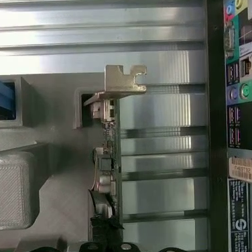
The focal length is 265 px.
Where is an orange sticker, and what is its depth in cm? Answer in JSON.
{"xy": [244, 171], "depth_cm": 20.9}
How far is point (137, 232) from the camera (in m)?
0.249
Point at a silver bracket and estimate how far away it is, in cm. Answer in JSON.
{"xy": [124, 80], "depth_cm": 11.7}
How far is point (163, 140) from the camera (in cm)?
24.6
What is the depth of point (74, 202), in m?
0.241
